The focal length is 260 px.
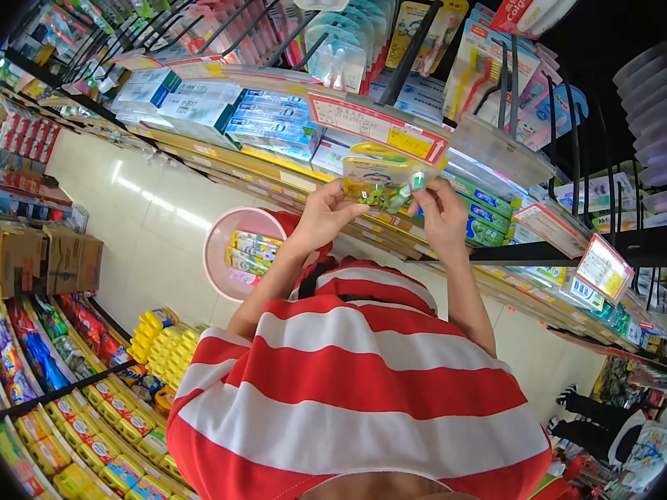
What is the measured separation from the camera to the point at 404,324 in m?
0.288

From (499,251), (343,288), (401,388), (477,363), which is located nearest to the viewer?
(401,388)

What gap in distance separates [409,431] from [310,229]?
0.904 ft

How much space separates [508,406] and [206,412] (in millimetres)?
264

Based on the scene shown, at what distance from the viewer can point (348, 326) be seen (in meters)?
0.246

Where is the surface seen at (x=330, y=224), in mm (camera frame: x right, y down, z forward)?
(-4, -34, 349)

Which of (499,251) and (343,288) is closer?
(343,288)

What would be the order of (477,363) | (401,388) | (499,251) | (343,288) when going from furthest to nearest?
1. (499,251)
2. (343,288)
3. (477,363)
4. (401,388)

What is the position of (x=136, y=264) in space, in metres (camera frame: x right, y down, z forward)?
(-1.599, 0.111, 1.624)

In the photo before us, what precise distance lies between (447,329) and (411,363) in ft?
0.306

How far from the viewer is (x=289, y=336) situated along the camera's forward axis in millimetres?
246

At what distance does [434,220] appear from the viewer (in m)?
0.293

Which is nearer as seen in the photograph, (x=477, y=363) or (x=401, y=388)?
(x=401, y=388)

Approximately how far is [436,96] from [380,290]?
0.422 meters

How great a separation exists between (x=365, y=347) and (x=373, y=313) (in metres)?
0.085

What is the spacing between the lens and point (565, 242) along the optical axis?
0.493 feet

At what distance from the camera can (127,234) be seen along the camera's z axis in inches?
60.28

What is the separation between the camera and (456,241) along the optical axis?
0.951 ft

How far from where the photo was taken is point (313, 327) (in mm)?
255

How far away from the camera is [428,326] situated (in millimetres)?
291

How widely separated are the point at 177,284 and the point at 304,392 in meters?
1.999

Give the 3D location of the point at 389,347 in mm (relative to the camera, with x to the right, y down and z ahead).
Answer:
(58, 102, 249)

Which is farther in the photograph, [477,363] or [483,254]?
[483,254]
